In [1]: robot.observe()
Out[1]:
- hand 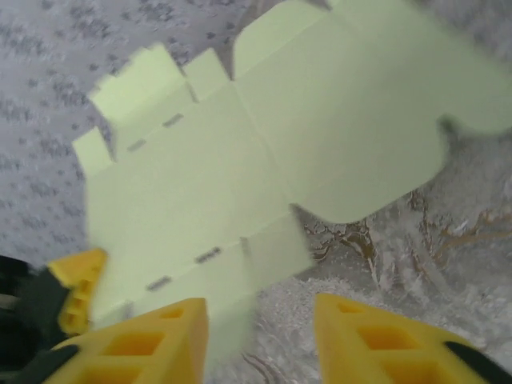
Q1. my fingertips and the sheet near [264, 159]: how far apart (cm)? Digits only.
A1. 15.1

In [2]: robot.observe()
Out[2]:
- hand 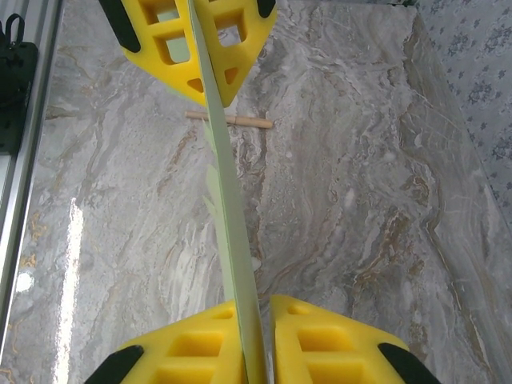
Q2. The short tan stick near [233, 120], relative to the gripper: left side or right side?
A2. left

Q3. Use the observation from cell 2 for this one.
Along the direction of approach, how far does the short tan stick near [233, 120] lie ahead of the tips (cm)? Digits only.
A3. 43.0

